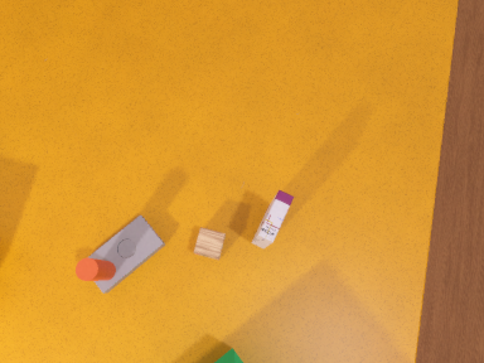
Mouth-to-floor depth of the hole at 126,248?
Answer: 4 mm
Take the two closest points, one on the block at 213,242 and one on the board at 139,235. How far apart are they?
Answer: 28 mm
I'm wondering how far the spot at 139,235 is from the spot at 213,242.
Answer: 68 mm
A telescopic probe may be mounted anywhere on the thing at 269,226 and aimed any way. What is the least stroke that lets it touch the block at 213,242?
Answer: 25 mm
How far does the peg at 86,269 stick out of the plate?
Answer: 50 mm
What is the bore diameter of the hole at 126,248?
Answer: 17 mm
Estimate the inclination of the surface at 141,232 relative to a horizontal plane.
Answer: 1°
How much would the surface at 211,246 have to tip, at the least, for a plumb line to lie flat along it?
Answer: 90°
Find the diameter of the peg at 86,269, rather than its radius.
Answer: 17 mm
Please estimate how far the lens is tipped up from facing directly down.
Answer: 15°
